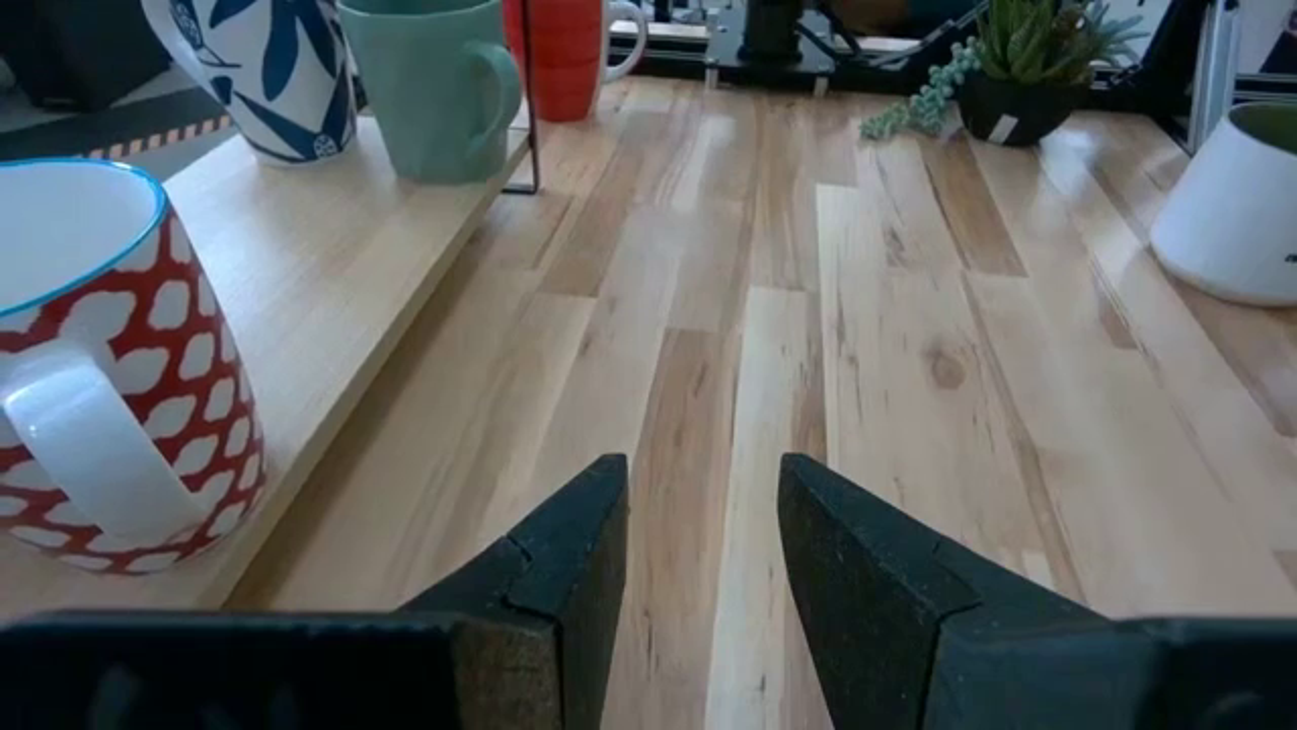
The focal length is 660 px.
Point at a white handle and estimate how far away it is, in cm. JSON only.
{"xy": [88, 443], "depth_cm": 13.8}
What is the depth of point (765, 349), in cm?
35.9
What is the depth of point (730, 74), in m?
0.642
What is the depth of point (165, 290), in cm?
16.4
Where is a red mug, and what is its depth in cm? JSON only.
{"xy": [564, 94], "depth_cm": 55.9}
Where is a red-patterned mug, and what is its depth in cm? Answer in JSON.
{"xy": [132, 469], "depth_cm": 14.6}
